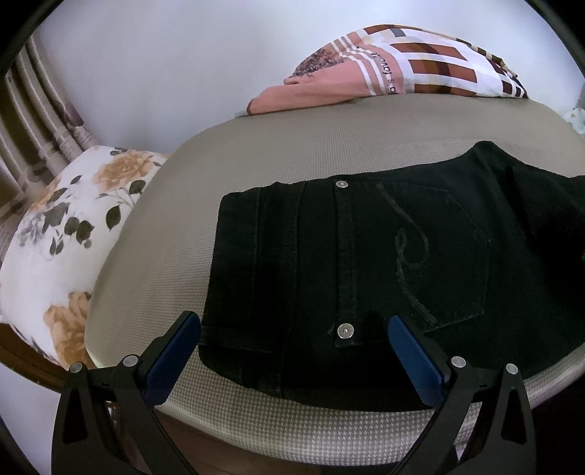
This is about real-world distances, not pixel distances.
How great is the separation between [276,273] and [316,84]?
38.7 centimetres

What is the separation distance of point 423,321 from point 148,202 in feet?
1.551

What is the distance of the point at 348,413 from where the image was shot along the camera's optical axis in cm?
11.2

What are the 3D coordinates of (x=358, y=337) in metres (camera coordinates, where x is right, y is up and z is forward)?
(0.038, -0.053, 0.121)

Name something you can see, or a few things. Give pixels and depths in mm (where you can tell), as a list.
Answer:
- folded blanket [402, 69]: 283 mm
- floral pillow [70, 234]

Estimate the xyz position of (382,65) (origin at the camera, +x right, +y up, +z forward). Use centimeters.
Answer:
(16.7, 33.7, 29.2)

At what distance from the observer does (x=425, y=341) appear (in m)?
0.076

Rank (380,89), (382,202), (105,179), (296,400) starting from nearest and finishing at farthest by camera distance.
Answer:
(296,400) → (382,202) → (380,89) → (105,179)

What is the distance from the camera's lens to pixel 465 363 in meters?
0.057

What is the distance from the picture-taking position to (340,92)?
350 millimetres

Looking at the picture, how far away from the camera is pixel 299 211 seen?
0.561 feet

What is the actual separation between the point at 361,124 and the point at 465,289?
29.0cm

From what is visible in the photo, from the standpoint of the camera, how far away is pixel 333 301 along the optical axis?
5.34 inches

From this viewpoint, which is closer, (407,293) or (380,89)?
(407,293)

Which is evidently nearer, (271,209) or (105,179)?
(271,209)

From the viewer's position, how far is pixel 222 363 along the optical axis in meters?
0.126

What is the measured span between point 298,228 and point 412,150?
7.71 inches

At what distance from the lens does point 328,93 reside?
359 millimetres
